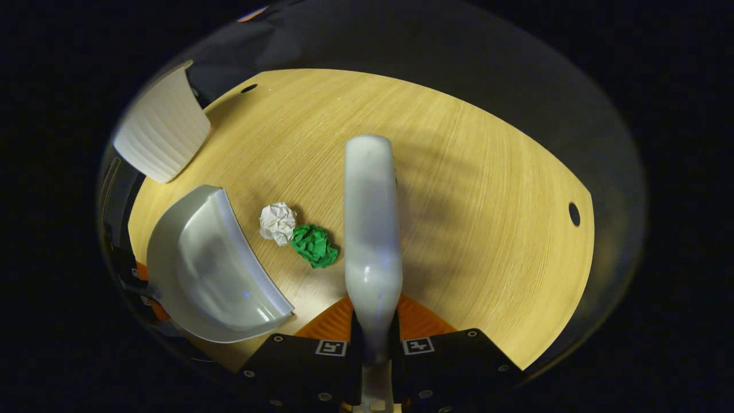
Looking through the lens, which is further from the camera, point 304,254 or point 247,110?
point 247,110

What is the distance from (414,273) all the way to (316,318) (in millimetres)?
105

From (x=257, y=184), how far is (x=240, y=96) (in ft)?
1.121

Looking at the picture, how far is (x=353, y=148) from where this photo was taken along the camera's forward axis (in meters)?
0.116

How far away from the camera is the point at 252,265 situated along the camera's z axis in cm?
16.9

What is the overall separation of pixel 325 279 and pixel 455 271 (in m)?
0.130

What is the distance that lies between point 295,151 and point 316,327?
0.216 m

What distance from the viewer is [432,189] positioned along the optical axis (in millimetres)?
192

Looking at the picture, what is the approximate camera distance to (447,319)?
0.474ft

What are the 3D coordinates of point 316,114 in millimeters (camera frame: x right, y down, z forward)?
(-77, -165, 234)

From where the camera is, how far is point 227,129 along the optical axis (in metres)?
0.233

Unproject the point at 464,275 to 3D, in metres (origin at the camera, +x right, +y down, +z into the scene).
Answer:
(0.099, 0.075, 0.161)

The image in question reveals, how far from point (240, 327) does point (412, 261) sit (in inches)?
8.92

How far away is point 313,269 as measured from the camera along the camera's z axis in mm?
169

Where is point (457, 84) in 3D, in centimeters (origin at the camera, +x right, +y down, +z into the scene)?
(14.9, -23.9, 20.7)

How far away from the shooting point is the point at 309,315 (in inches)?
6.04

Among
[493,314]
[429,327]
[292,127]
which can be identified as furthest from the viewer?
[292,127]

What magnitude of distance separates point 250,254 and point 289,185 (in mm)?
102

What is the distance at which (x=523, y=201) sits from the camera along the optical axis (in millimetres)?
186

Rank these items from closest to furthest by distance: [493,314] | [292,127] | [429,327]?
[429,327] < [493,314] < [292,127]

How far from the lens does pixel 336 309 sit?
104 millimetres

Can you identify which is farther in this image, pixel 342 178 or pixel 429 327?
pixel 342 178
